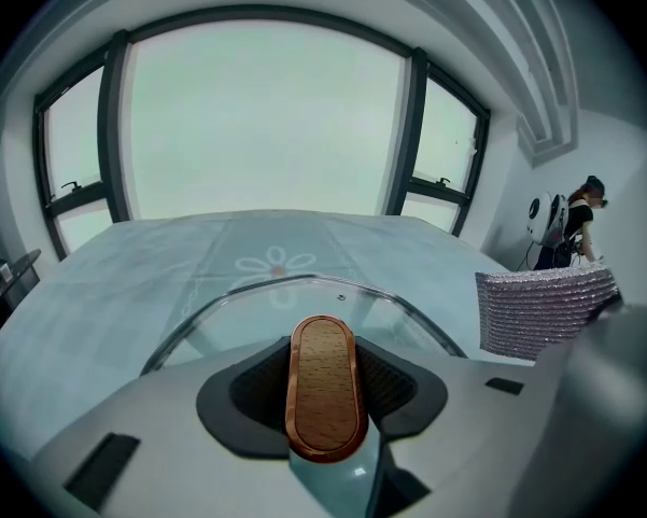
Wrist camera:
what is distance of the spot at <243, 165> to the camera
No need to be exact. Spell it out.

twenty-eight inches

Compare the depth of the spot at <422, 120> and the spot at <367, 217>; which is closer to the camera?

the spot at <367, 217>

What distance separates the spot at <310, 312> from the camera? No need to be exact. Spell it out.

eight inches

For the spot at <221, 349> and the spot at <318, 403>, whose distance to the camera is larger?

the spot at <221, 349>

